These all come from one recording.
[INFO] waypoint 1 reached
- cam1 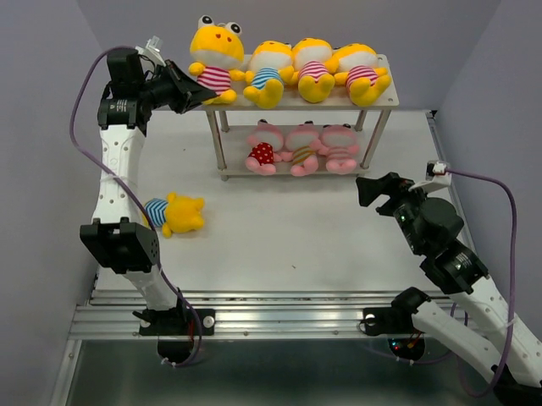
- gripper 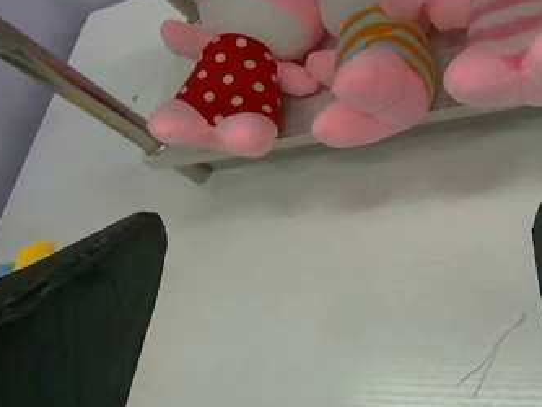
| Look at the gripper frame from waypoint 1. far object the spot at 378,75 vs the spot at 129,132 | The spot at 129,132. |
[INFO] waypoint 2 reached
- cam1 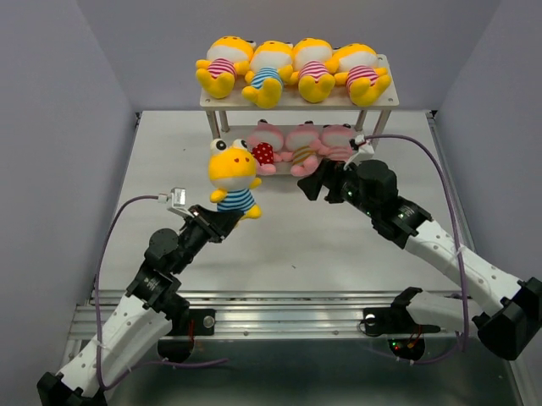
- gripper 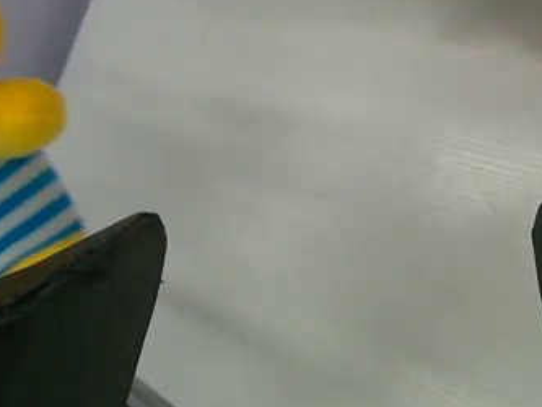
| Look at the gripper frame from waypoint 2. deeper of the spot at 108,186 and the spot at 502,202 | The spot at 108,186. |
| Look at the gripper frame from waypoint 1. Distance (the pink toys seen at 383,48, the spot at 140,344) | 304 millimeters. |
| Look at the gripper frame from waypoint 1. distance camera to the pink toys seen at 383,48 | 401 millimeters. |
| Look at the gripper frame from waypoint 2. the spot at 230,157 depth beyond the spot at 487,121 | 146 millimeters. |
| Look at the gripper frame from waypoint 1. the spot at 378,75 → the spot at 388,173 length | 158 millimeters. |
